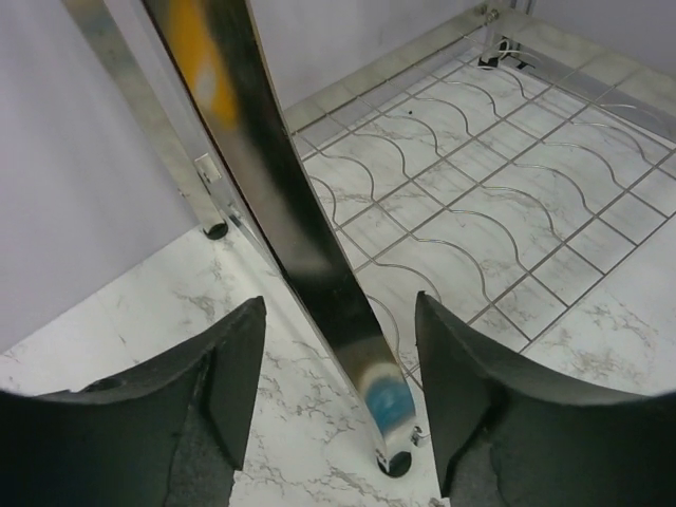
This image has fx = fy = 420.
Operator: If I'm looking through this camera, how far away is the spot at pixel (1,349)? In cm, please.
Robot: 35.2 centimeters
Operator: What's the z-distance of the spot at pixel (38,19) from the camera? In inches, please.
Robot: 9.3 inches
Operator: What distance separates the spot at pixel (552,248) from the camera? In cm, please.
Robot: 35.5 centimeters
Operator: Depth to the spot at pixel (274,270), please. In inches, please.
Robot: 14.7 inches
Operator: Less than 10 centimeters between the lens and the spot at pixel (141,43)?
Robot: No
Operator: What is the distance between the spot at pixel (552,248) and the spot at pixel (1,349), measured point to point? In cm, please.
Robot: 48.3 centimeters
